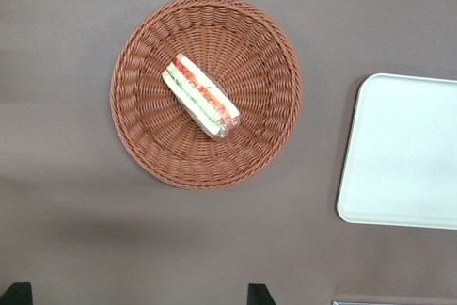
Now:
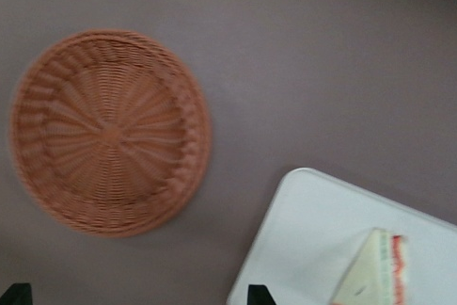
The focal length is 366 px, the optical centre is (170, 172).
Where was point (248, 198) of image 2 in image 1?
[333, 116]
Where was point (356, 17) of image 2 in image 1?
out of view
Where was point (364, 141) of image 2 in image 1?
[419, 36]
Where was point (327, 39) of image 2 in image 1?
out of view
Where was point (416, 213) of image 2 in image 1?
out of view
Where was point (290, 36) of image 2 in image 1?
out of view
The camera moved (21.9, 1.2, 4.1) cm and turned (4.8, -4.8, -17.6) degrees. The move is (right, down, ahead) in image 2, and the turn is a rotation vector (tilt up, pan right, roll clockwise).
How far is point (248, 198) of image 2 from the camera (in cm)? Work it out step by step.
Same point in image 1: (333, 116)
Lens distortion: small
Corrected for the turn = (333, 116) rotated by (-4.8, 4.8, 17.6) degrees = (375, 203)
Disparity in x = 375 - 248 = 127 px
Pixels from centre = 375 - 170 = 205 px
Depth = (focal length × move right - pixels from centre × move ahead) / disparity = (366 × 21.9 - 205 × 4.1) / 127 = (8015.4 - 840.5) / 127 = 7174.9 / 127 = 56.5 cm
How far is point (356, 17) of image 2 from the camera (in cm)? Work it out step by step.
Same point in image 1: out of view, so can't triangulate
Estimated depth ≈ 51.6 cm
